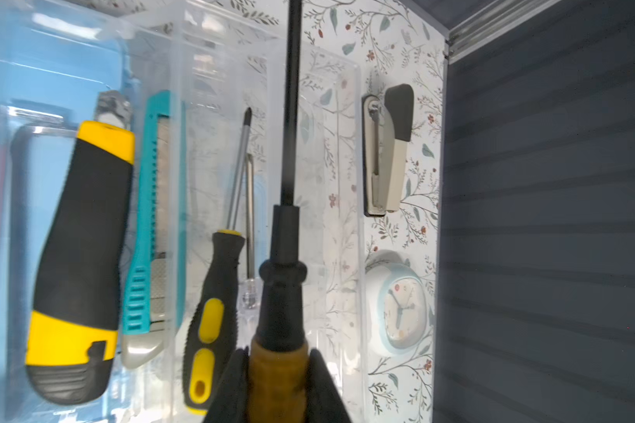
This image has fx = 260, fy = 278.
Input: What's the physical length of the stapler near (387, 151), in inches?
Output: 5.8
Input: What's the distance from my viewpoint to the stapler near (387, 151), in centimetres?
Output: 32.4
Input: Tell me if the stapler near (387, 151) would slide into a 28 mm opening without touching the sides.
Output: Nope
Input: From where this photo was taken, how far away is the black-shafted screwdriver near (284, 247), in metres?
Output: 0.083
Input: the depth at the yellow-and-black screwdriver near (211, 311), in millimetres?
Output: 131
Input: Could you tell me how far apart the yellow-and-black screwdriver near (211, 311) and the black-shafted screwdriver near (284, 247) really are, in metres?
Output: 0.070
